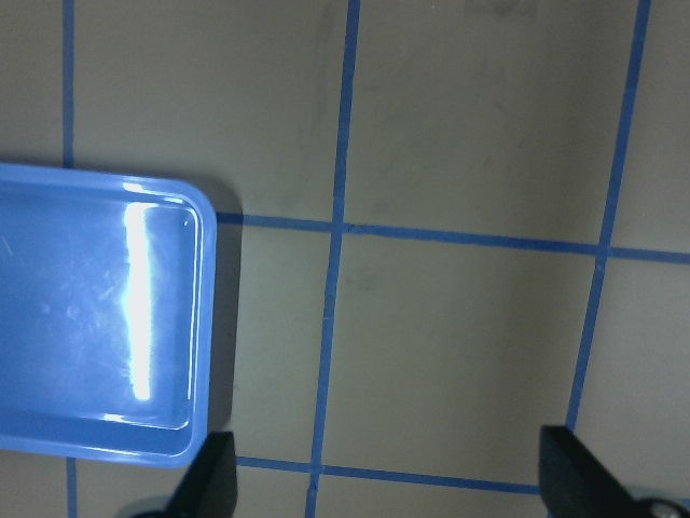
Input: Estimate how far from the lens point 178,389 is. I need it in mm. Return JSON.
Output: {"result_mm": 481}
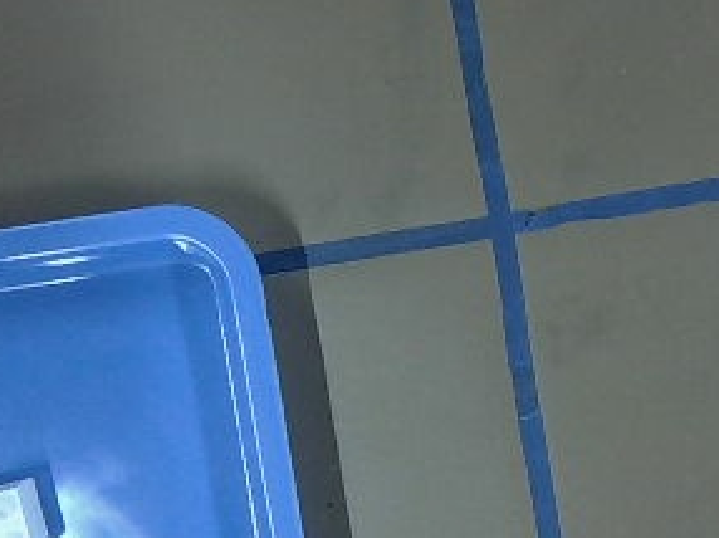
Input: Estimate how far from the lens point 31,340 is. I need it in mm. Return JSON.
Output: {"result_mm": 517}
